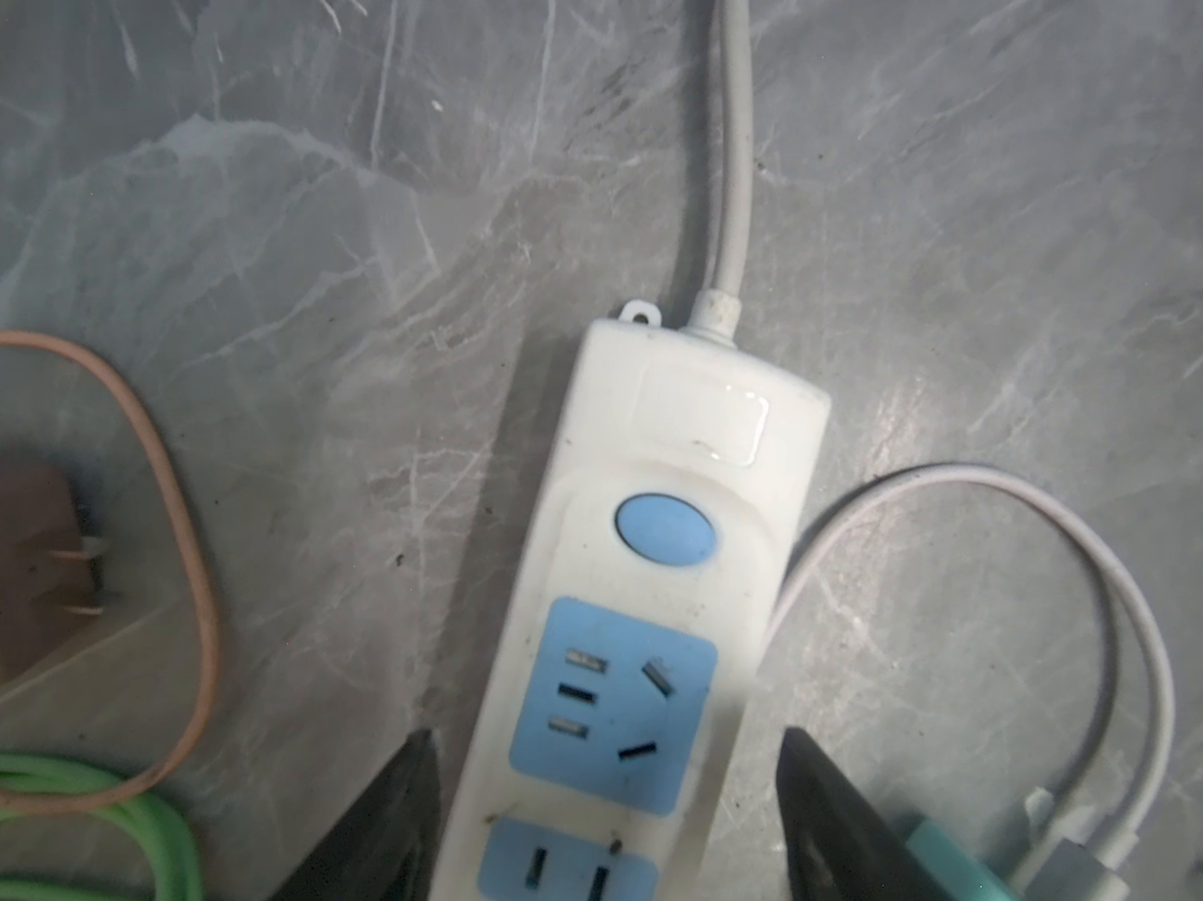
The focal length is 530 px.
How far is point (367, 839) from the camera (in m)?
0.067
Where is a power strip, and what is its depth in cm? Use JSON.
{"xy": [674, 502], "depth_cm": 10.3}
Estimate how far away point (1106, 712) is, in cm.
13.3
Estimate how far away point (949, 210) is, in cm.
13.1
